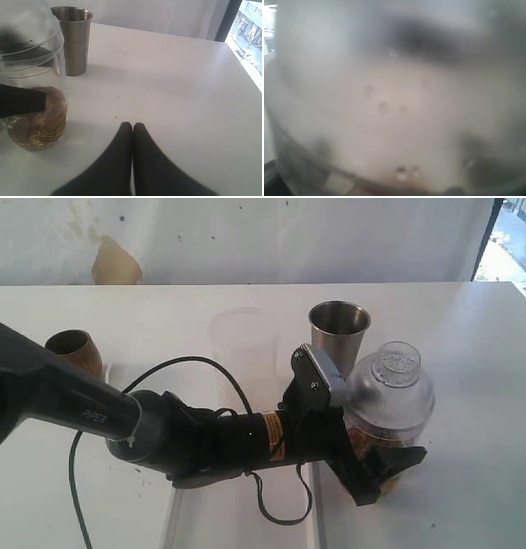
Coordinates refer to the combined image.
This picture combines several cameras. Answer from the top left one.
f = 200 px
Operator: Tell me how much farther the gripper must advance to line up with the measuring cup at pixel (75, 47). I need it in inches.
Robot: Something like 11.9 in.
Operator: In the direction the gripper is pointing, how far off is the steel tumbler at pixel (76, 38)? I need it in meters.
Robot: 0.293 m along the approach axis.
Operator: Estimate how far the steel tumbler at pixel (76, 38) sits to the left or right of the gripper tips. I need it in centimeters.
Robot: Around 10.1 cm left.
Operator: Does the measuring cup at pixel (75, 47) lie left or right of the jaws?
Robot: Confirmed: left.
